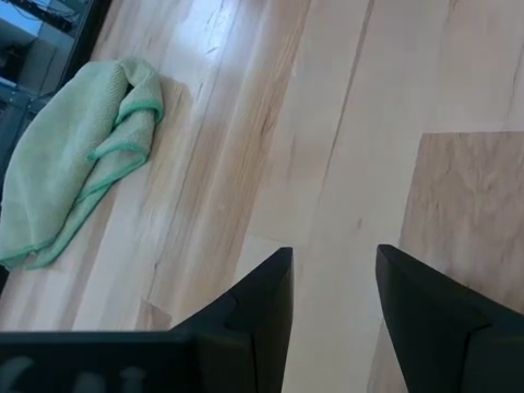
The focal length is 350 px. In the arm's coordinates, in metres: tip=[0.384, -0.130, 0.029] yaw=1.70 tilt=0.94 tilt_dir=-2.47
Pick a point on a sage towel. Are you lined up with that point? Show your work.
Sage towel: pixel (73, 159)
Where the gripper would land if lowered straight down: (381, 279)
Offset right in the picture ≈ -0.277 m
Offset up in the picture ≈ 0.137 m
Picture right, in the arm's axes = (cos(yaw), sin(yaw)) = (cos(1.70), sin(1.70)) = (-0.129, 0.992)
Picture up, in the arm's axes = (-sin(yaw), cos(yaw)) = (-0.992, -0.129)
Move = offset right * picture right + offset up * picture up = -0.277 * (-0.129, 0.992) + 0.137 * (-0.992, -0.129) = (-0.100, -0.292) m
Target = tip + move = (0.384, -0.130) + (-0.100, -0.292) = (0.284, -0.422) m
Length of the move = sqrt((-0.100)^2 + (-0.292)^2) = 0.309 m
Lined up (within 0.02 m)? 0.309 >= 0.02, so no
